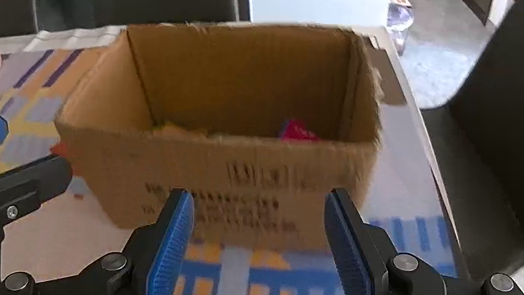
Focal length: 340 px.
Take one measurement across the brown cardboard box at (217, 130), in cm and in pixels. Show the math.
True size ≈ 20.0 cm
Edges: (215, 242), (220, 25)
Size in pixels = √((220 − 215)² + (242 − 25)²) = 217 px
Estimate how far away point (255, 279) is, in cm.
27.4
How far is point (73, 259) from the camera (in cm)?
28.5
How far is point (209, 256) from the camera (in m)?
0.294
